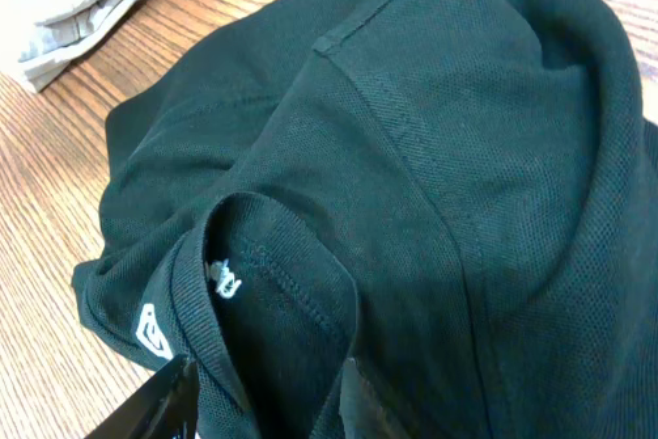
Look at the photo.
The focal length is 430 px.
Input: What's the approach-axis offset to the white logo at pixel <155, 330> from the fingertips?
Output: About 3.3 centimetres along the axis.
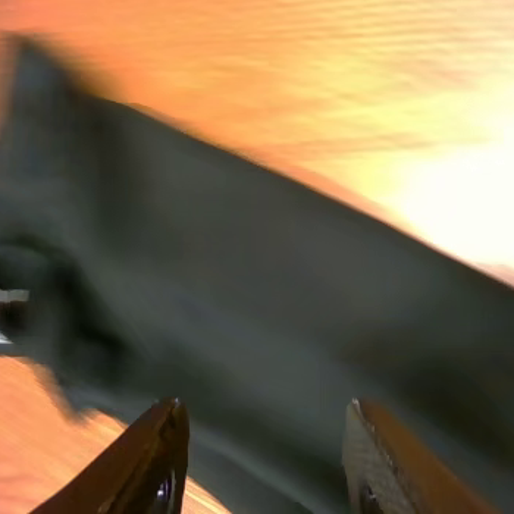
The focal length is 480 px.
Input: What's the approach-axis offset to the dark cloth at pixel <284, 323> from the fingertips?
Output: About 12.7 centimetres along the axis.
